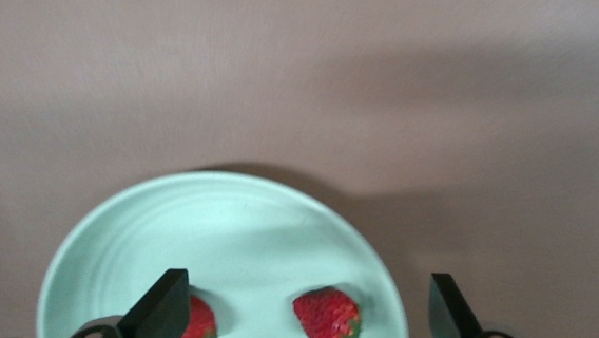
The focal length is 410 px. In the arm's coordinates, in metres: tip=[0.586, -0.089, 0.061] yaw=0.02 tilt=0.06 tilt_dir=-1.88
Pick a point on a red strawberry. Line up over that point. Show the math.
Red strawberry: pixel (328, 315)
Going straight down, the gripper lands at: (318, 241)
Offset right in the picture ≈ 0.004 m
Offset up in the picture ≈ -0.036 m
Picture right, in the arm's axes = (cos(yaw), sin(yaw)) = (cos(0.02), sin(0.02)) = (1.000, 0.020)
Picture up, in the arm's axes = (-sin(yaw), cos(yaw)) = (-0.020, 1.000)
Move = offset right × picture right + offset up × picture up = 0.004 × (1.000, 0.020) + (-0.036) × (-0.020, 1.000) = (0.005, -0.036) m
Goal = tip + move = (0.586, -0.089) + (0.005, -0.036) = (0.591, -0.125) m
Distance to move = √(0.005² + (-0.036)²) = 0.036 m
Lined up before the move (within 0.02 m)? 0.036 ≥ 0.02, so no
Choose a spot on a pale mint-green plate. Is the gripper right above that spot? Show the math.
Pale mint-green plate: pixel (255, 242)
Going straight down, the gripper lands at: (318, 241)
Offset right in the picture ≈ -0.036 m
Offset up in the picture ≈ -0.002 m
Picture right, in the arm's axes = (cos(yaw), sin(yaw)) = (cos(0.02), sin(0.02)) = (1.000, 0.020)
Picture up, in the arm's axes = (-sin(yaw), cos(yaw)) = (-0.020, 1.000)
Move = offset right × picture right + offset up × picture up = -0.036 × (1.000, 0.020) + (-0.002) × (-0.020, 1.000) = (-0.036, -0.003) m
Goal = tip + move = (0.586, -0.089) + (-0.036, -0.003) = (0.550, -0.092) m
Distance to move = √((-0.036)² + (-0.003)²) = 0.036 m
Lined up (within 0.02 m)? 0.036 ≥ 0.02, so no
